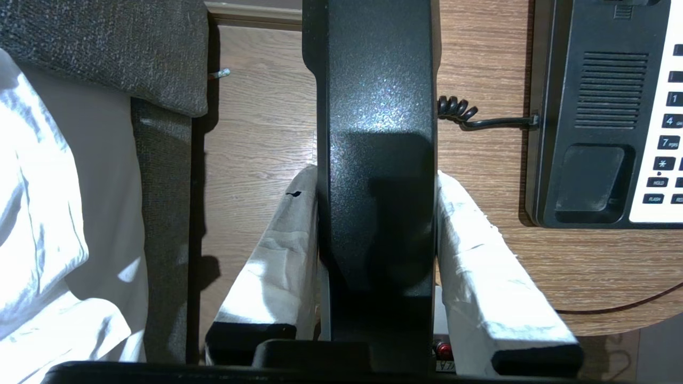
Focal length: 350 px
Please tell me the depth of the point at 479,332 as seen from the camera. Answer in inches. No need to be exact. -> 2
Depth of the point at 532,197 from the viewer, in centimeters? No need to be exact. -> 27
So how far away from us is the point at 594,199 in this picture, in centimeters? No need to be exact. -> 26
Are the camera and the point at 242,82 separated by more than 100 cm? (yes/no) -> No.
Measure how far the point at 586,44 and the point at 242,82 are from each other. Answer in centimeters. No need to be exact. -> 75
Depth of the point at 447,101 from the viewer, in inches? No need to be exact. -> 11
